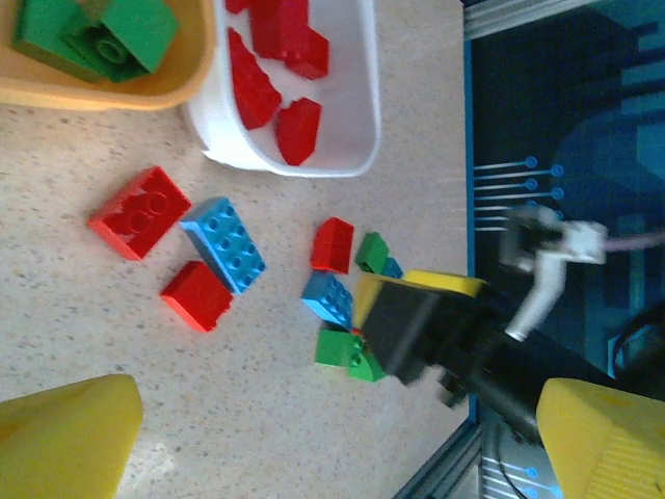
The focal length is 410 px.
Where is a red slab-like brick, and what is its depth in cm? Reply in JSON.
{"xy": [151, 203], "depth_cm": 23.4}
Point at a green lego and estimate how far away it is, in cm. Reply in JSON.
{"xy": [372, 254], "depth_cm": 43.1}
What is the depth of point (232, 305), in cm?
30.5
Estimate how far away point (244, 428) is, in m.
0.315
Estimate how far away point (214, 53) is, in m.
0.215
